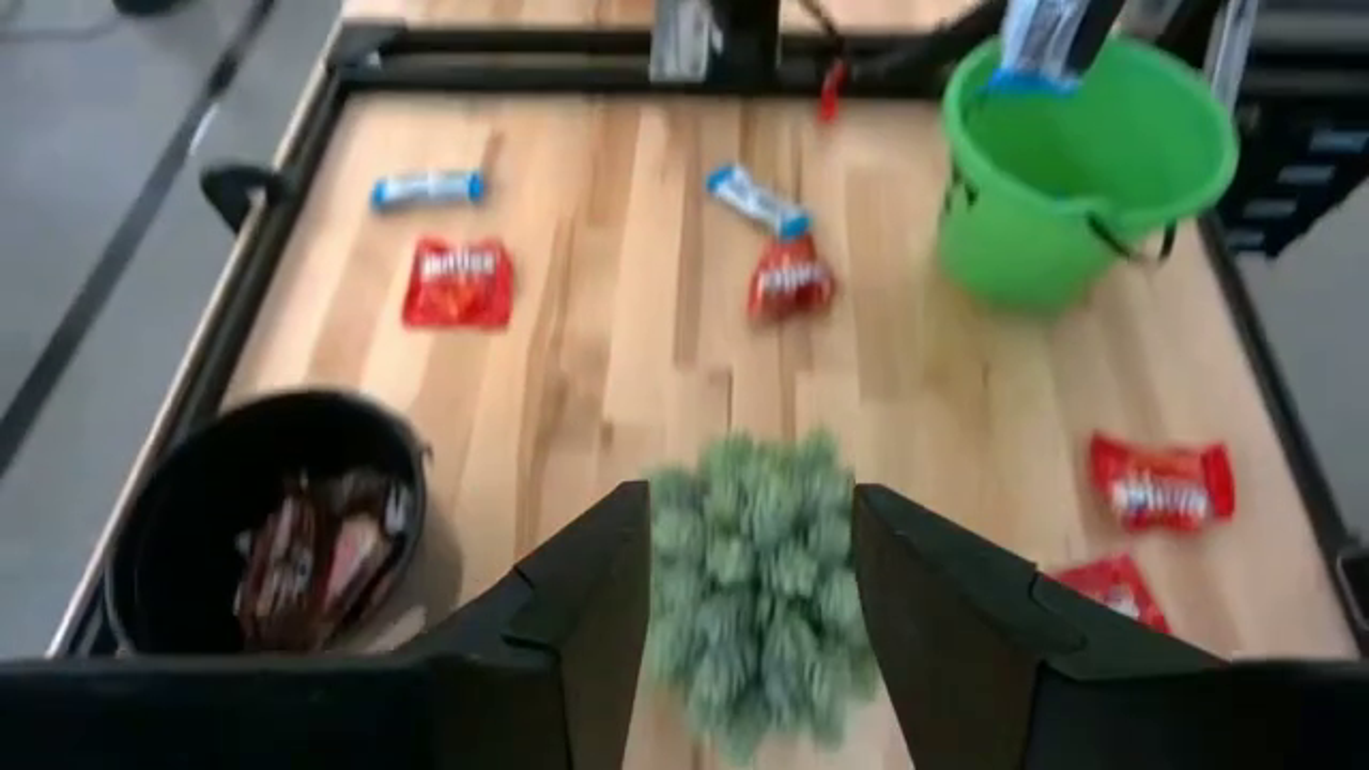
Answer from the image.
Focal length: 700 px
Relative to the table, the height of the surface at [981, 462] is 0.0 cm.
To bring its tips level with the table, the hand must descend 32.0 cm.
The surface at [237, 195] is 1.7 cm above the table.
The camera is 42.6 cm above the table.
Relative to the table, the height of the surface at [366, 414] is 10.9 cm.
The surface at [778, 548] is 13.2 cm above the table.
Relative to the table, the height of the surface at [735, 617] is 12.2 cm.
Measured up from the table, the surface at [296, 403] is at 10.9 cm.
